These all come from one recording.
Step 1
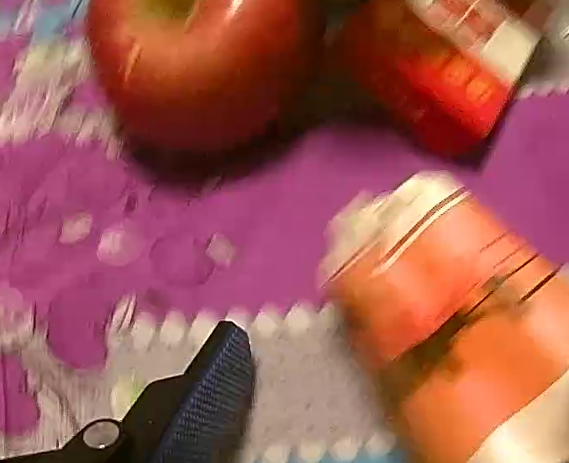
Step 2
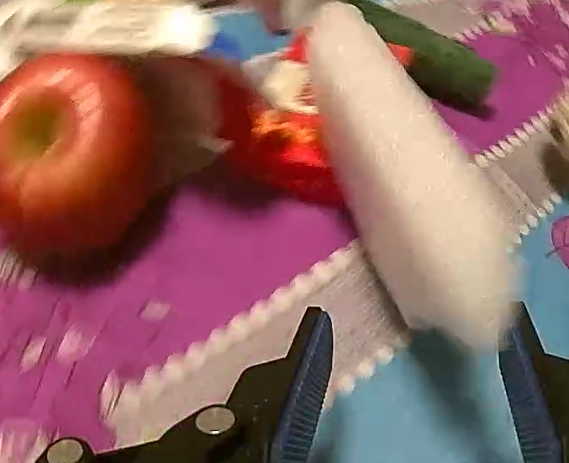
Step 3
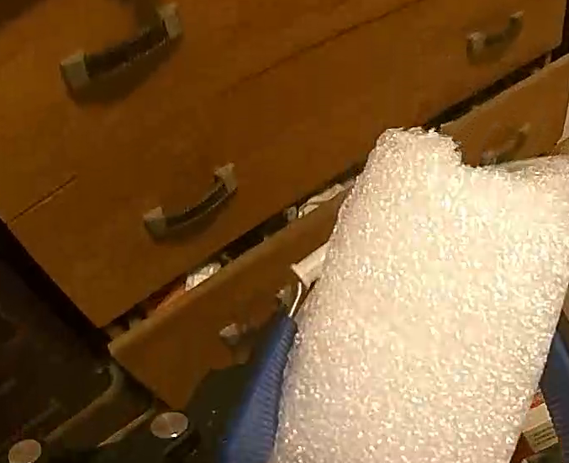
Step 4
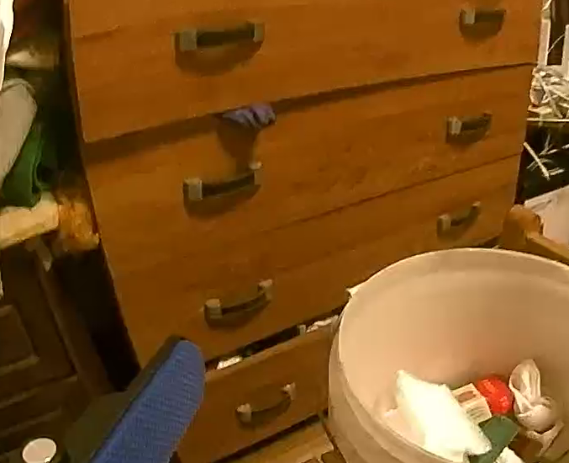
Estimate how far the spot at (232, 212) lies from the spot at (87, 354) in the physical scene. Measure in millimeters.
About 305 mm.
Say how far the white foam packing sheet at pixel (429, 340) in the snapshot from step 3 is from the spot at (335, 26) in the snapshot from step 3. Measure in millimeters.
Straight line: 438 mm.
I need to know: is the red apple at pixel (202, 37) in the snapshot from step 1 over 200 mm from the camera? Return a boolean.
False
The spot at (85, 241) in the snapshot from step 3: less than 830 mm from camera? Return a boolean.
True
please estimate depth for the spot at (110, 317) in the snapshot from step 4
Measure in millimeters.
Somewhere near 715 mm.
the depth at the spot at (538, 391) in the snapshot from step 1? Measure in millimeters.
Somewhere near 92 mm.
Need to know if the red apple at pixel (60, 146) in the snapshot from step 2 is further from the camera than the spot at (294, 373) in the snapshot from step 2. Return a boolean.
True
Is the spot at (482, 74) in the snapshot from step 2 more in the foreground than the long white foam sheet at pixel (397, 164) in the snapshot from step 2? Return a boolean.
False
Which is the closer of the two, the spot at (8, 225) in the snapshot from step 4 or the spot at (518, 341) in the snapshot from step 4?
Looks like the spot at (518, 341) in the snapshot from step 4.
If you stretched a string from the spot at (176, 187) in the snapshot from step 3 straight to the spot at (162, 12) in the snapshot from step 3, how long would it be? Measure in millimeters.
Roughly 178 mm.
